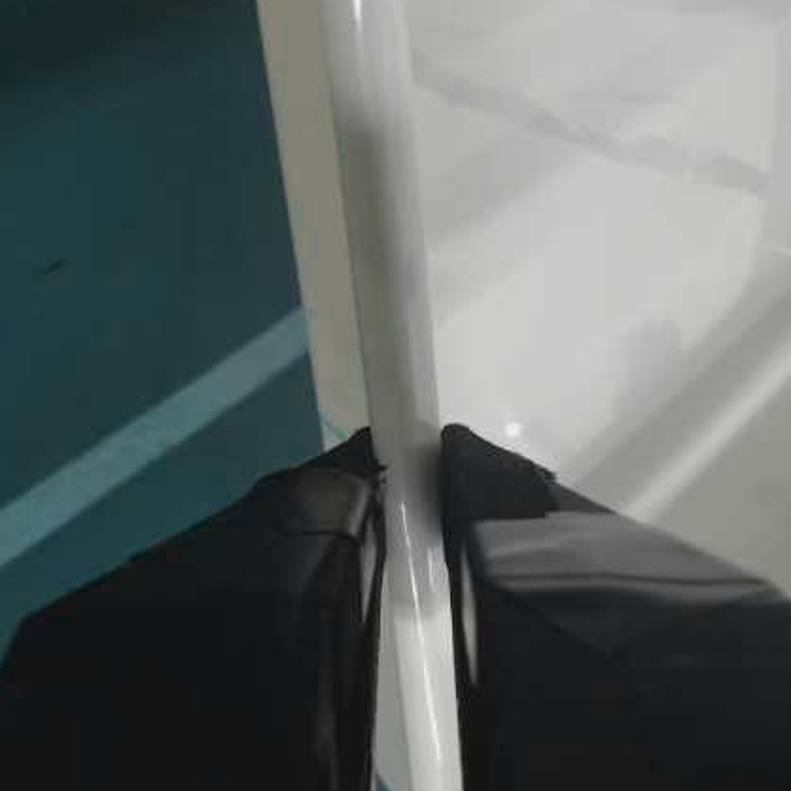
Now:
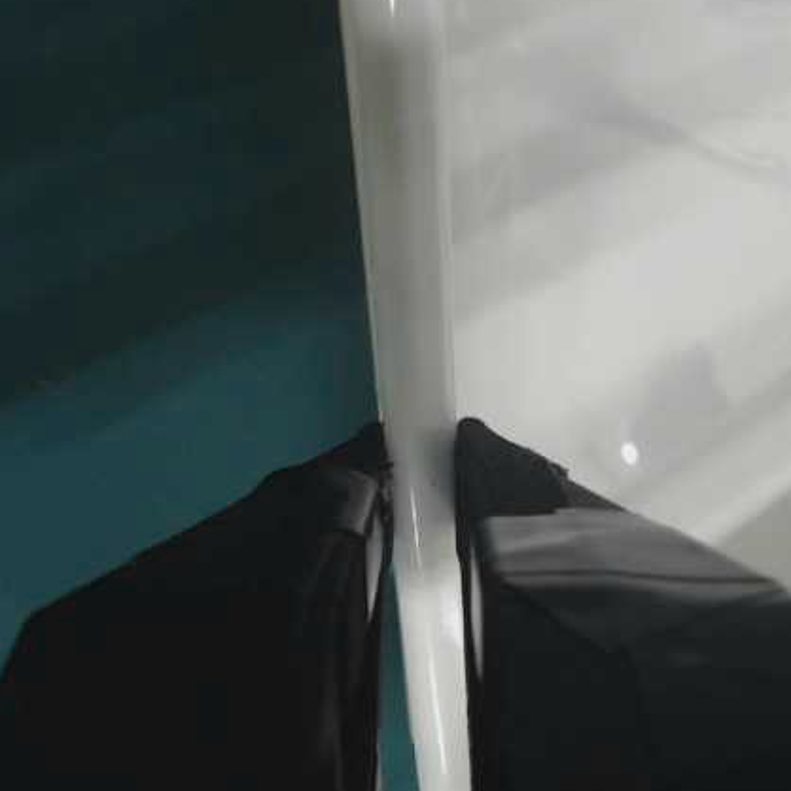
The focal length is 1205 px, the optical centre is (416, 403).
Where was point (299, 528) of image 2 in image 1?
on the gripper
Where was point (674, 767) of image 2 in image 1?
on the gripper
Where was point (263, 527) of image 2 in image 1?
on the gripper
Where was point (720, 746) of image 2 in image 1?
on the gripper
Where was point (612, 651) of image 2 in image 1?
on the gripper
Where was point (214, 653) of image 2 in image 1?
on the gripper
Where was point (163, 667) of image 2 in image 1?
on the gripper
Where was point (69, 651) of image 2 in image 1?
on the gripper
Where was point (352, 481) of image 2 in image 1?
on the gripper
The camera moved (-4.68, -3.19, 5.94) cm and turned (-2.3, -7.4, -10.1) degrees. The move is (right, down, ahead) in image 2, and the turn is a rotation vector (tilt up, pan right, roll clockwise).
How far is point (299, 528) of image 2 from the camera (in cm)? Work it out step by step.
Match in image 1: it moves with the camera, so can't triangulate
Estimated depth ≈ 11.7 cm
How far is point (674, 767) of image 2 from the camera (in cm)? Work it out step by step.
Match in image 1: it moves with the camera, so can't triangulate
Estimated depth ≈ 7.7 cm
